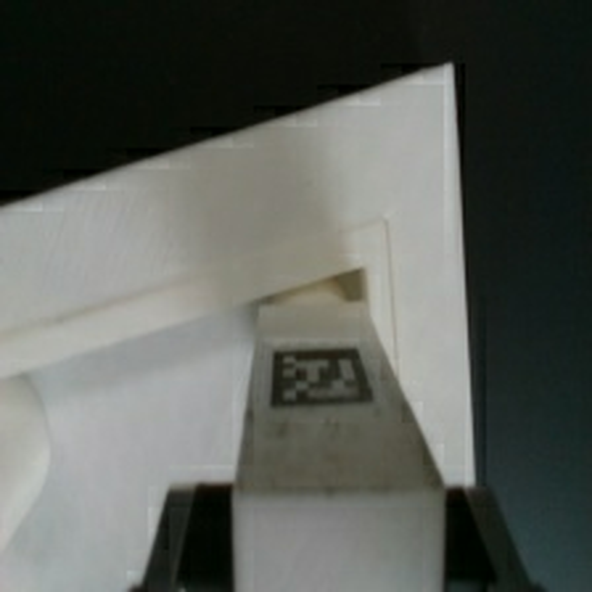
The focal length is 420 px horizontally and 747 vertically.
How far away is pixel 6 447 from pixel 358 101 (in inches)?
5.08

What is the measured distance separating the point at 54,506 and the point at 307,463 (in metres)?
0.136

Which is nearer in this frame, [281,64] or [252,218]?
[252,218]

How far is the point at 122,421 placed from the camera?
152 mm

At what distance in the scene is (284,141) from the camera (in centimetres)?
11.4

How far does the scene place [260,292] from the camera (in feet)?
0.394

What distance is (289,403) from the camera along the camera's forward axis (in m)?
0.076

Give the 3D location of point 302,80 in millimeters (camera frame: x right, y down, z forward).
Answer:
(1, -39, 139)

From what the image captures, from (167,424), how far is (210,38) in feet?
0.255

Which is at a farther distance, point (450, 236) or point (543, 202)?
point (543, 202)

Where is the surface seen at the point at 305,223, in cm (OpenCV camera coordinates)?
(0.1, -1.1, 11.7)

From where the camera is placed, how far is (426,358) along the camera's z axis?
0.123 m

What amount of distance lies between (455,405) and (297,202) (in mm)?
59

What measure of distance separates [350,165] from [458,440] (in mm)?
58

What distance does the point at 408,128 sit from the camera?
114 mm

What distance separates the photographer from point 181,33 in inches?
5.37

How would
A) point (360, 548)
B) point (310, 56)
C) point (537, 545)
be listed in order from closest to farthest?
point (360, 548) → point (310, 56) → point (537, 545)

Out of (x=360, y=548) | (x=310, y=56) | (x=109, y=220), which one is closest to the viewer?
(x=360, y=548)

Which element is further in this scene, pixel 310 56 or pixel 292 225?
pixel 310 56

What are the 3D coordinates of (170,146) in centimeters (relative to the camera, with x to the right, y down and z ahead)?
(-4.4, -2.8, 14.1)

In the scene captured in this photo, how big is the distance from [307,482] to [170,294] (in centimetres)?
7.2

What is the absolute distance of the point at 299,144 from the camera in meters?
0.114

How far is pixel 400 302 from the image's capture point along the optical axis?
12.1 centimetres
